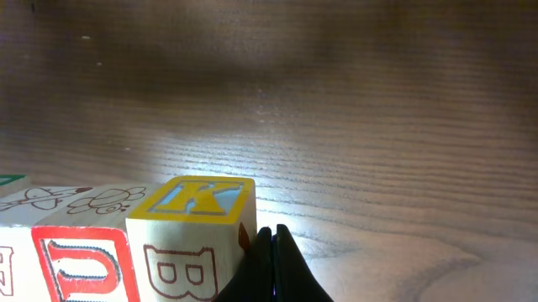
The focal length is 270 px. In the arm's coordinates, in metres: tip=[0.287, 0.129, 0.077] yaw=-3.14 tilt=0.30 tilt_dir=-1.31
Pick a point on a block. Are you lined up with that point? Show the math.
Block: at (191, 225)
Where the gripper would land: (277, 182)
Error right in the image ~ -0.018 m
Error up in the image ~ 0.017 m, after correcting for the viewing angle (in raw pixels, the point is below the landing spot)
Image right, in the arm's axes = (cos(yaw), sin(yaw)) = (cos(-3.14), sin(-3.14)) = (-1.000, -0.002)
Image up, in the arm's axes = (-sin(yaw), cos(yaw)) = (0.002, -1.000)
Move = error right * image right + error up * image up = -0.018 * (-1.000, -0.002) + 0.017 * (0.002, -1.000) = (0.018, -0.017) m
Target = tip + move = (0.287, 0.129) + (0.018, -0.017) = (0.305, 0.112) m
Distance to move = sqrt(0.018**2 + (-0.017)**2) = 0.025 m
Lined up (within 0.02 m)? 0.025 >= 0.02, so no
